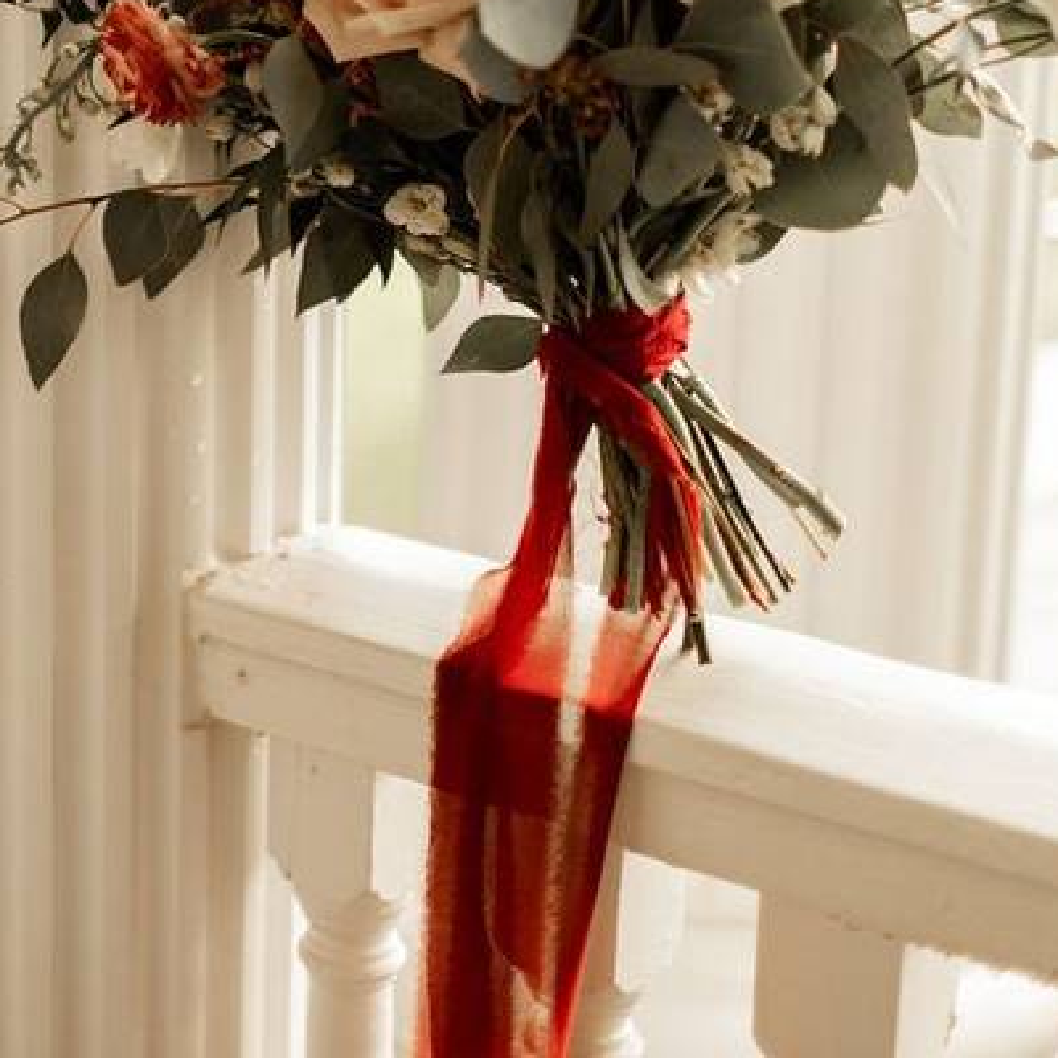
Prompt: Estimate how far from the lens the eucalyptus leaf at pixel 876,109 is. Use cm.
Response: Roughly 119.8 cm from the viewpoint.

